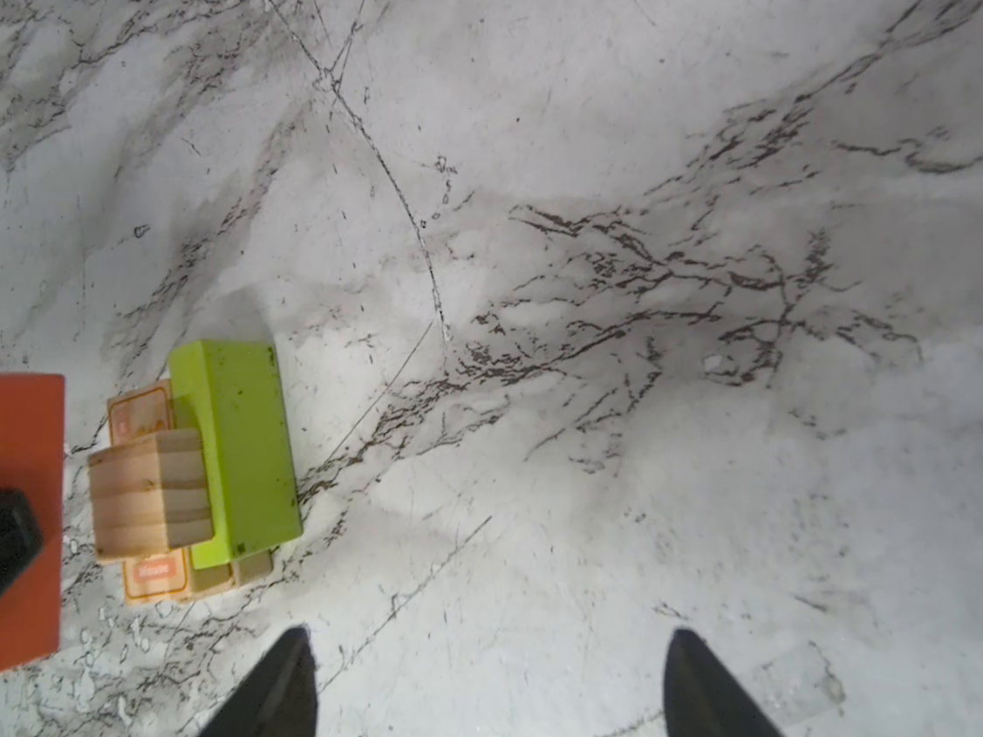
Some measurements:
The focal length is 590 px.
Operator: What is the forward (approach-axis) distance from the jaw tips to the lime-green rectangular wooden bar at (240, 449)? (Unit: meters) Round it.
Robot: 0.08
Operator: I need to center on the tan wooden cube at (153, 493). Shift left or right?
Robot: left
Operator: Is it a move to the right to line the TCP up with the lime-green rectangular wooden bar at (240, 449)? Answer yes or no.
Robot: no
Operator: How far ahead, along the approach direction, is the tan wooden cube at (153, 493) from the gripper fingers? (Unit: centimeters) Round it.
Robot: 6
